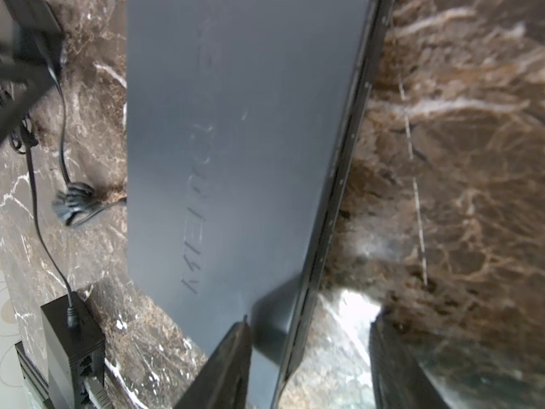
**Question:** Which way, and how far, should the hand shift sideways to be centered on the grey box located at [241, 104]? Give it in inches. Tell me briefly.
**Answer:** About 0.8 in left, I think.

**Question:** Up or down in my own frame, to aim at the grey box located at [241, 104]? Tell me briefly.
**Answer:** In the picture, up.

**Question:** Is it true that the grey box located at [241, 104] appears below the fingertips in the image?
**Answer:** No.

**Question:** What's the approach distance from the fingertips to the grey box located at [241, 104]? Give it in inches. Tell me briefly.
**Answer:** 1.1 in along the approach axis.

